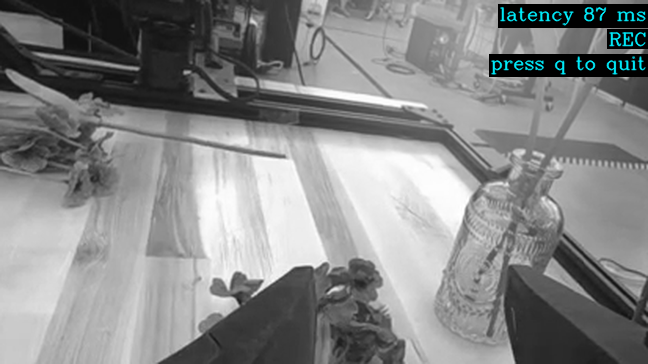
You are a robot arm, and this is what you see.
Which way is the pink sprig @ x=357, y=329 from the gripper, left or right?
Left.
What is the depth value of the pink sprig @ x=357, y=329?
Around 27.6 centimeters.
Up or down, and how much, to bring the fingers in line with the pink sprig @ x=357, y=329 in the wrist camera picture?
Down 10.4 centimeters.
